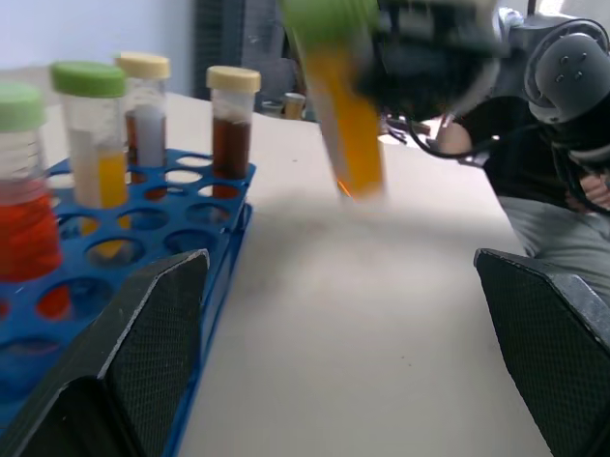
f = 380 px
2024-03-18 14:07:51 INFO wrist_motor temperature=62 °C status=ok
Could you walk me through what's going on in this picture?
A view from between two dark gripper fingers shows a blue rack on the left holding capped tubes with red, yellow, brown and pale contents. Near the top, a blurry green-capped tube with orange-yellow contents is held above the table by what looks like another robot gripper. Part of a seated person is visible on the right side of the background.
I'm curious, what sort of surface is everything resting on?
Things are resting on a smooth, pale tabletop.
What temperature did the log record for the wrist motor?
The log recorded a wrist motor temperature of 62 °C.
the depth at the surface at (73, 263)?
6.9in.
How far is the blue rack located at (113, 258) to the surface at (554, 407)?
7.5in.
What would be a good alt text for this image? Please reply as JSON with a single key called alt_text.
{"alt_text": "Wrist-camera view of capped tubes in a blue rack, with another robotic gripper holding a tube above a pale table"}
For this image, determine the depth of the surface at (121, 291).
2.8in.
The surface at (535, 272) and the blue rack located at (113, 258): which is further from the camera?
The blue rack located at (113, 258).
